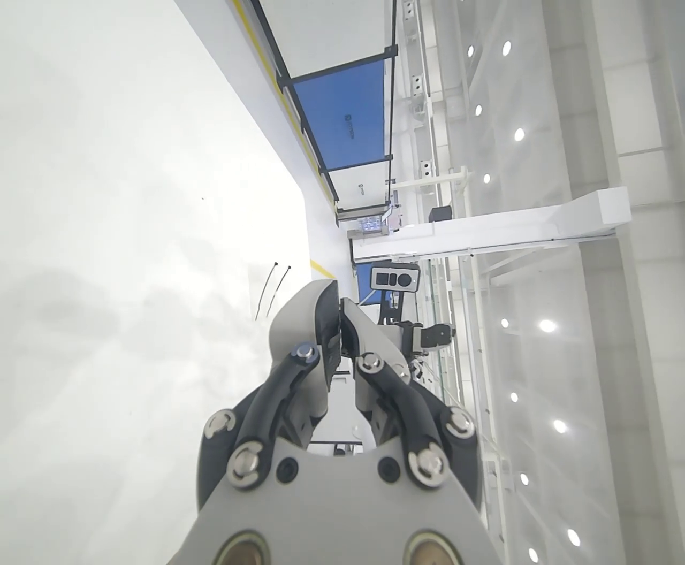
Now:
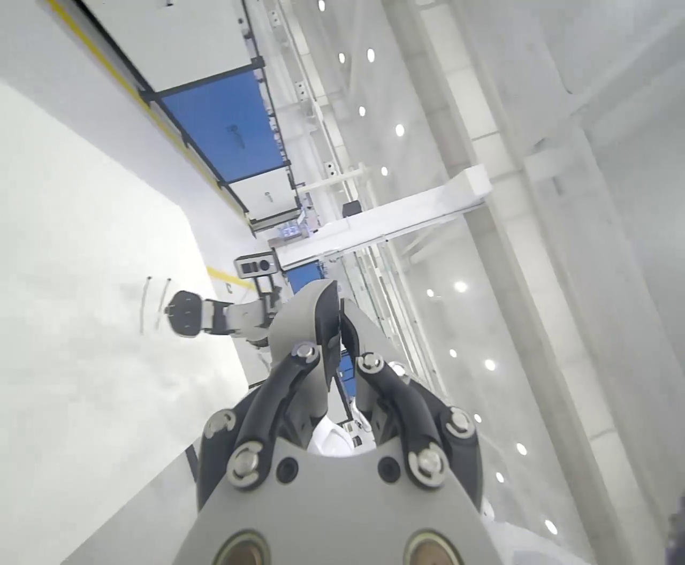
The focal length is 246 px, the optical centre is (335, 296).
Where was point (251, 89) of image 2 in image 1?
[376, 79]
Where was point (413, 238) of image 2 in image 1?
[502, 258]
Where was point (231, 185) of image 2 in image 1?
[330, 173]
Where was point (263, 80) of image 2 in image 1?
[390, 71]
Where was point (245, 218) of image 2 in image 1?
[334, 206]
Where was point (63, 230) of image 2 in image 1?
[215, 202]
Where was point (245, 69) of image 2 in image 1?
[376, 58]
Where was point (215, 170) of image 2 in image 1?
[320, 157]
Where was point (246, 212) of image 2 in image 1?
[336, 200]
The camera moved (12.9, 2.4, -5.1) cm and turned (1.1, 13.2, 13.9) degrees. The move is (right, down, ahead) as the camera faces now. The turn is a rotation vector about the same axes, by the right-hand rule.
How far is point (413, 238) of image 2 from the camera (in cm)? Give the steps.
Match in image 1: (502, 258)
Lens distortion: small
With the camera's turn undone = (502, 258) rotated by (-1.1, -13.2, -13.9) degrees = (418, 238)
Shift in x = 418 - 413 = 5 px, too small to triangulate
Depth by eye ≈ 443.3 cm
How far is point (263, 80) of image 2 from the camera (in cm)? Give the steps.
Match in image 1: (390, 71)
Lens distortion: too large to triangulate
Depth by eye ≈ 185.1 cm
